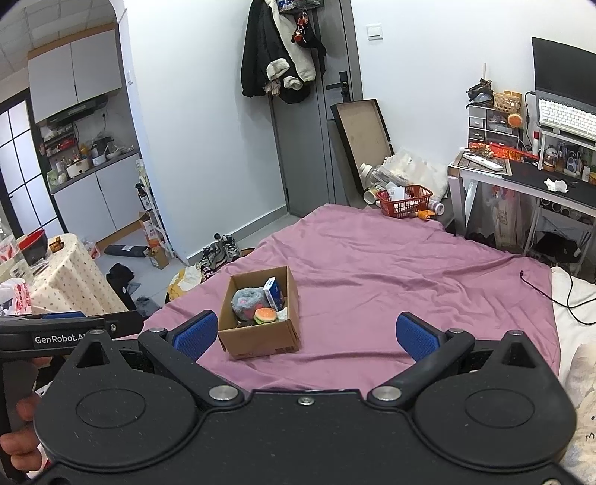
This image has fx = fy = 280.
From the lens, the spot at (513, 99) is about 72.5 centimetres away.
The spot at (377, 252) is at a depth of 80.8 centimetres.
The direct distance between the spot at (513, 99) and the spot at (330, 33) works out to 102.1 centimetres.
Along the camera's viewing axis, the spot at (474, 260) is 68.8 centimetres out.
